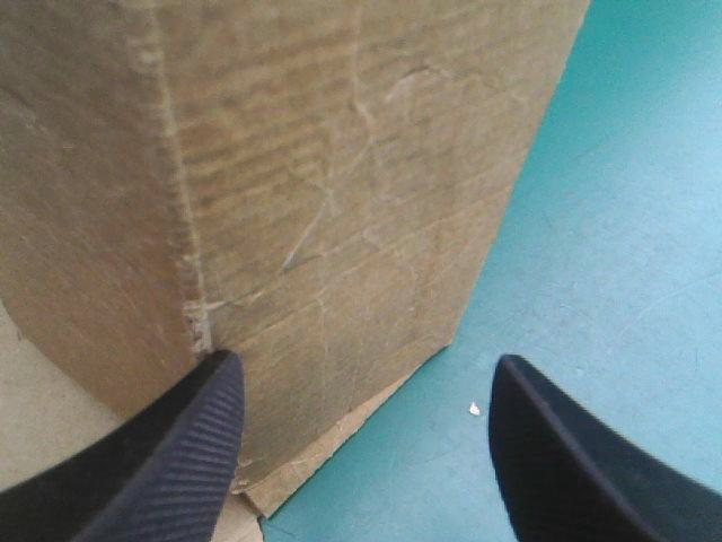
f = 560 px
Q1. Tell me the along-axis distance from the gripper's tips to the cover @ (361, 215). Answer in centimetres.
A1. 1.5 cm

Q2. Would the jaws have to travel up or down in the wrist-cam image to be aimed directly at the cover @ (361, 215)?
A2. up

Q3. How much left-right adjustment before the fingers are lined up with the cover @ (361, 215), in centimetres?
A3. left by 0.1 cm

